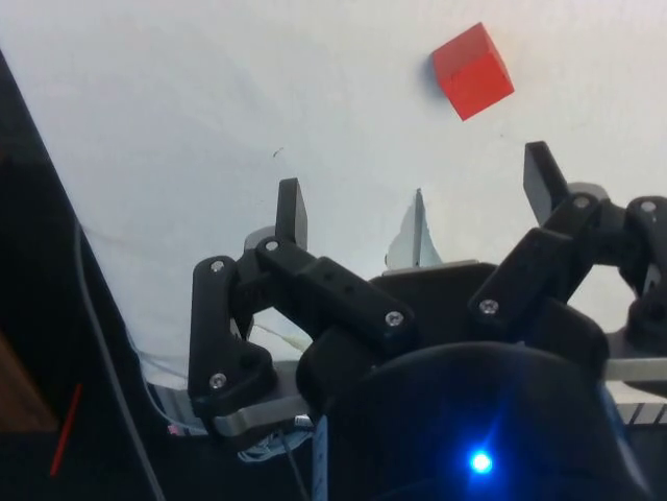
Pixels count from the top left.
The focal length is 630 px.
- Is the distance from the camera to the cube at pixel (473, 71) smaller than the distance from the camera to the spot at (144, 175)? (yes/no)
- yes
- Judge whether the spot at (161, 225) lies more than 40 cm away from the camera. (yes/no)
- yes
